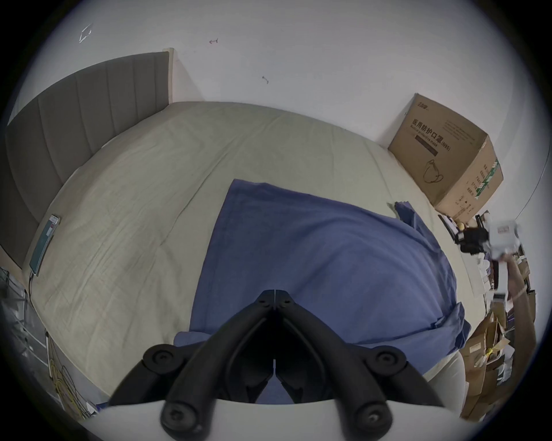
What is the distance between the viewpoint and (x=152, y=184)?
27.1 centimetres

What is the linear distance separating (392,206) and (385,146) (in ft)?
2.74

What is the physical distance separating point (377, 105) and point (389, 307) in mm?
1094

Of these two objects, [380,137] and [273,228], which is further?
[380,137]

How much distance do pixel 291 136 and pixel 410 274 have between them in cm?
55.1

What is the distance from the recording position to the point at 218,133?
1.489 ft

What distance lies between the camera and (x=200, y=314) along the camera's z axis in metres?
0.16

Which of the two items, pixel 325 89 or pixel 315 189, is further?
pixel 325 89

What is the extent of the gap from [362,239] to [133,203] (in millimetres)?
441

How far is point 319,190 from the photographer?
1.192 feet

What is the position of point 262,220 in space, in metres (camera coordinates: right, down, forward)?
(-0.023, -0.002, 0.272)

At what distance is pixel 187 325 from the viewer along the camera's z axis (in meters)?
0.15

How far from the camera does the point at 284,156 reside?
0.43 metres

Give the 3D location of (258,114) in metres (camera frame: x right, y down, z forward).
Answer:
(-0.085, -0.502, 0.655)

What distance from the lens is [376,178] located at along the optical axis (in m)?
0.50

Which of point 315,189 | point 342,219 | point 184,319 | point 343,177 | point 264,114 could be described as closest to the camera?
point 184,319

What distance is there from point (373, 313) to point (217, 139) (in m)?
0.55

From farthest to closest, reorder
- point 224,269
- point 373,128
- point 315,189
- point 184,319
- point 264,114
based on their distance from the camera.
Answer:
point 373,128 > point 264,114 > point 315,189 > point 224,269 > point 184,319

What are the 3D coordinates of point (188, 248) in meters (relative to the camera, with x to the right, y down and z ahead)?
(-0.127, 0.039, 0.212)

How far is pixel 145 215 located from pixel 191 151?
0.22 metres

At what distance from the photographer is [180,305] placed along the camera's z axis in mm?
161

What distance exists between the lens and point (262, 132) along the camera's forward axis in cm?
51.4
